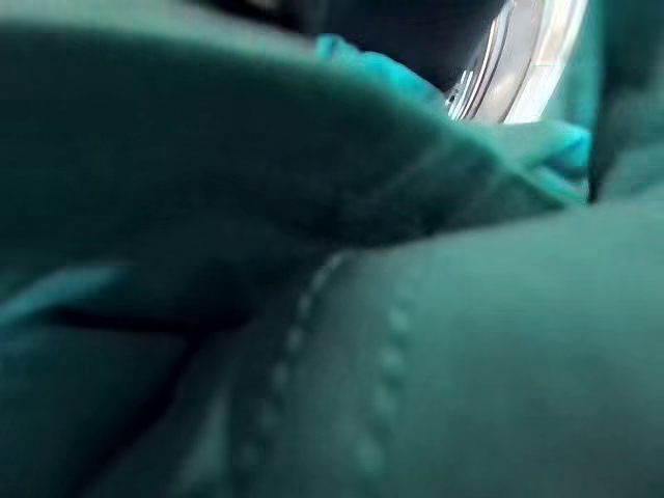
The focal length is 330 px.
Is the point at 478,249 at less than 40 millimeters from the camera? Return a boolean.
False
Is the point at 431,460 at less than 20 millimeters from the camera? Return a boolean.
False
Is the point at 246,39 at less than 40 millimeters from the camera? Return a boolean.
False
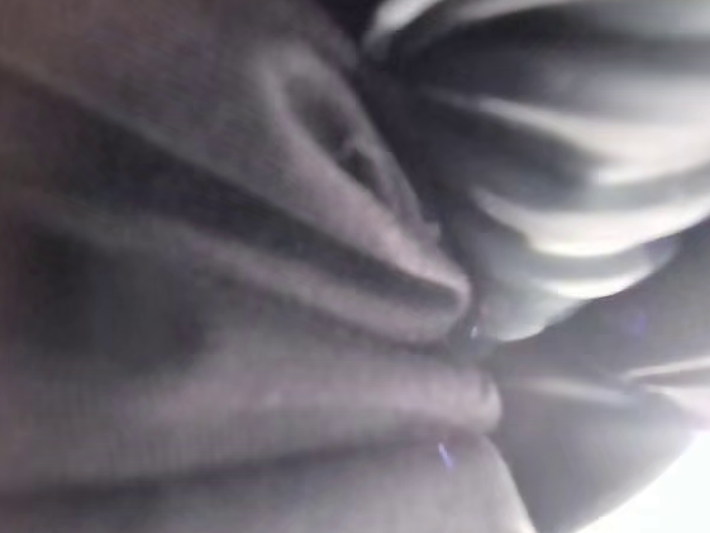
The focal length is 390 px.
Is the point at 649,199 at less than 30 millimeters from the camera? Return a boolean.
False
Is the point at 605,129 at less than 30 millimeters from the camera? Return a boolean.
False
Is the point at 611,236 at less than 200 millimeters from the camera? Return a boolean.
True
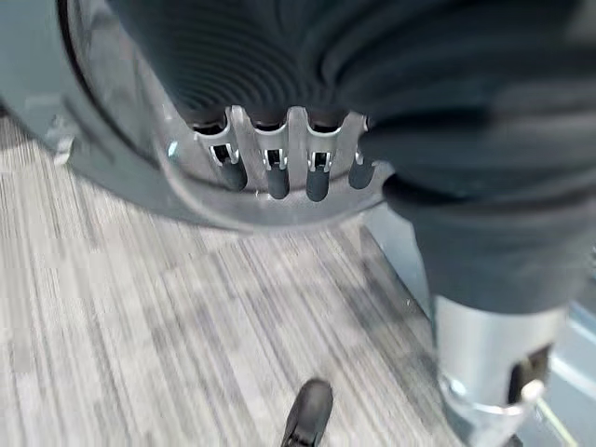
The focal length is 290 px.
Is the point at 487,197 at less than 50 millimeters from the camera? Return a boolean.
False
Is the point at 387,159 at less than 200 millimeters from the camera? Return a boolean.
True
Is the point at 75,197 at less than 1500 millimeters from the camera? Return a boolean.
True
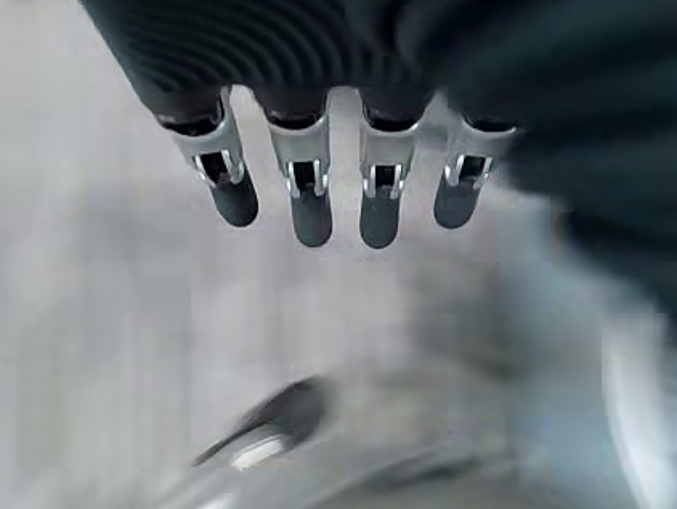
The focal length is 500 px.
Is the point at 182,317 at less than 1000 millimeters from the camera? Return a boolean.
True
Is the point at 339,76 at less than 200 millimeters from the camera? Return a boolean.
True
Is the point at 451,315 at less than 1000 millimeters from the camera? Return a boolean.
True
